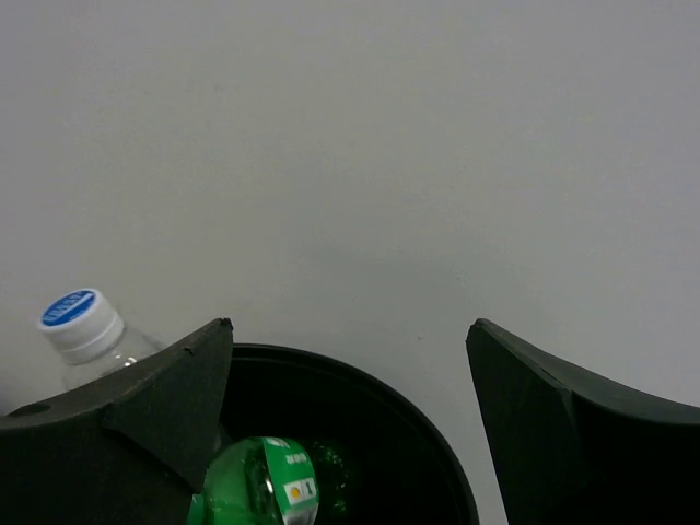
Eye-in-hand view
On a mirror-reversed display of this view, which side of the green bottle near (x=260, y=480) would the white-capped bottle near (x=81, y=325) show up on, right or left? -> right
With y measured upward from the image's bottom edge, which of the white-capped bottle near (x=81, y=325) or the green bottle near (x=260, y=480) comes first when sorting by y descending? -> the white-capped bottle
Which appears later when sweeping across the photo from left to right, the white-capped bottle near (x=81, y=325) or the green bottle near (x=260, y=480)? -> the green bottle
